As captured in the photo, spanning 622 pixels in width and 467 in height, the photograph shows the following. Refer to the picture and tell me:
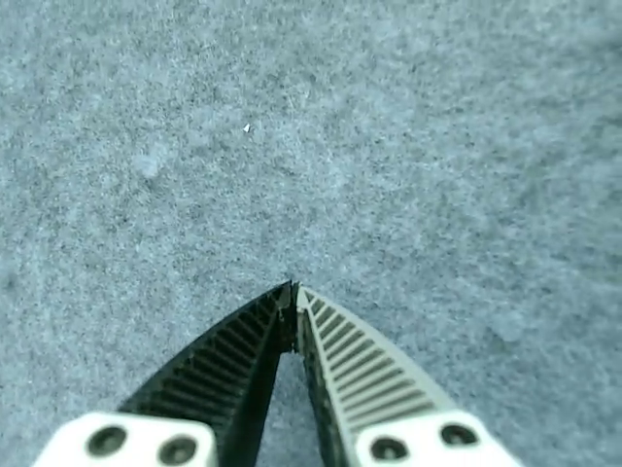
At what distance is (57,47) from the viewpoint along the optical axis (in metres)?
0.164

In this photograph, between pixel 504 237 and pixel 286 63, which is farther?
pixel 286 63

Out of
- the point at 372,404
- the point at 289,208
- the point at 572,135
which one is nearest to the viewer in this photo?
the point at 372,404

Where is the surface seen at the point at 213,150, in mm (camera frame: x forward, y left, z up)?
(139, 31, 27)

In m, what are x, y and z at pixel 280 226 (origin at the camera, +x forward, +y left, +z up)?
(0.130, 0.009, 0.002)

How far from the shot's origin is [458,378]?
11.2 cm

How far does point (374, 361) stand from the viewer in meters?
0.090

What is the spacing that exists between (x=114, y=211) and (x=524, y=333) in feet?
0.439

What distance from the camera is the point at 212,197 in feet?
0.457

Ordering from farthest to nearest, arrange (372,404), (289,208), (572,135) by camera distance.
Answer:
(289,208), (572,135), (372,404)

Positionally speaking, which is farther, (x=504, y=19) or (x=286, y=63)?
(x=286, y=63)

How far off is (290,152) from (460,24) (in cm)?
5.6

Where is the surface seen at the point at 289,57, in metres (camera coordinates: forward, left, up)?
(0.129, 0.006, 0.052)

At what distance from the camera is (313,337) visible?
0.333 ft

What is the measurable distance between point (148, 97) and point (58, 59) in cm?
4.7

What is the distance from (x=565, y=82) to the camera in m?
0.104

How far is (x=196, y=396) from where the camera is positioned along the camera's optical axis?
85mm

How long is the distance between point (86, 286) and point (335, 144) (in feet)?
0.347

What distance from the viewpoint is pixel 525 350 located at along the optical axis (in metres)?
0.107

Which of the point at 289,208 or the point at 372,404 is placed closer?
the point at 372,404

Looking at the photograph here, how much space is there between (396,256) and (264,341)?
4.2 centimetres

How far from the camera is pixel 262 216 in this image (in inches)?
5.22

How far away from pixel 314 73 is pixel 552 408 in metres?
0.106
